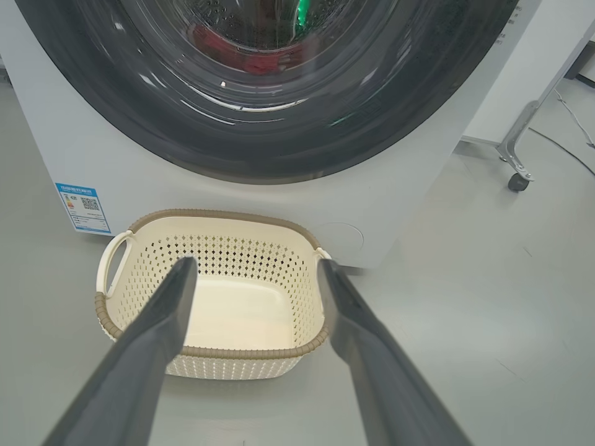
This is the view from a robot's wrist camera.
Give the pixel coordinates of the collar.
Not found.

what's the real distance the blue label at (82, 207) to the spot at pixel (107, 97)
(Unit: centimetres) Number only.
24.5

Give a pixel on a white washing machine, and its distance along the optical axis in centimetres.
(52, 155), 39.6 centimeters

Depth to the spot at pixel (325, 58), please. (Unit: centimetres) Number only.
35.1

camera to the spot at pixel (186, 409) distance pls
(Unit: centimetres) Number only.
38.2

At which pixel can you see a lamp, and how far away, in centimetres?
Can't see any lamp.

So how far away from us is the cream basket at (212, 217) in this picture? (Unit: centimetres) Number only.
45.9

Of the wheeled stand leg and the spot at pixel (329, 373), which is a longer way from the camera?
wheeled stand leg

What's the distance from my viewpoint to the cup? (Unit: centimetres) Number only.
No cup in view.

